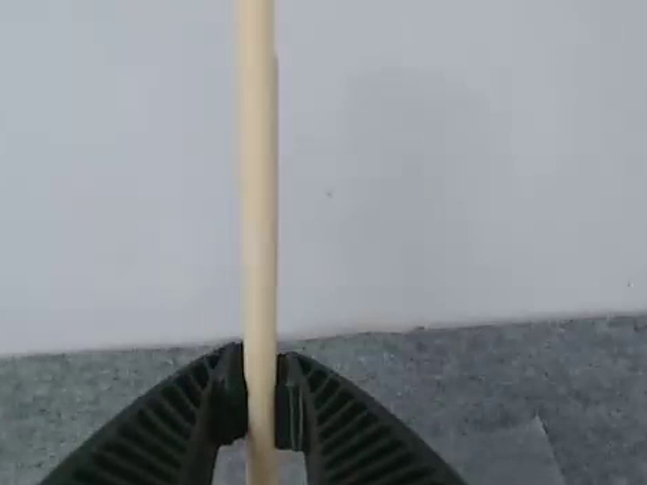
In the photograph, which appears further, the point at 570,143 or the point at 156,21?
the point at 570,143

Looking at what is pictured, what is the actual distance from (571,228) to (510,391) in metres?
0.122

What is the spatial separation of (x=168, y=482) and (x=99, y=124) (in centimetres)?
29.7

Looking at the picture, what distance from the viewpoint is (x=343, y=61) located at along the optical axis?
0.342m

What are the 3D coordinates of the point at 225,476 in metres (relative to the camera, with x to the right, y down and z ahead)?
(-0.061, 0.145, 0.386)

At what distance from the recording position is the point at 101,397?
0.428m

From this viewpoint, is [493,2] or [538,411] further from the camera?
[538,411]

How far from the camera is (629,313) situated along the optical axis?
49.7 cm

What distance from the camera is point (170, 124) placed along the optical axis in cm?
35.3

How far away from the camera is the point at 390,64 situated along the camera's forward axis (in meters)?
0.346

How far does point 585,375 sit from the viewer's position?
45.1cm

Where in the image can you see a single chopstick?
(255, 119)

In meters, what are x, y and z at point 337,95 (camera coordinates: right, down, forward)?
(0.008, -0.084, 0.354)

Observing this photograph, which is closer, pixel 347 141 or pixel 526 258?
pixel 347 141

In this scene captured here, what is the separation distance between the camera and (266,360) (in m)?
0.122

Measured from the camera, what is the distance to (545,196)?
0.418m

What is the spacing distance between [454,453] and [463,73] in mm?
236

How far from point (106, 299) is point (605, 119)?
34.7 cm
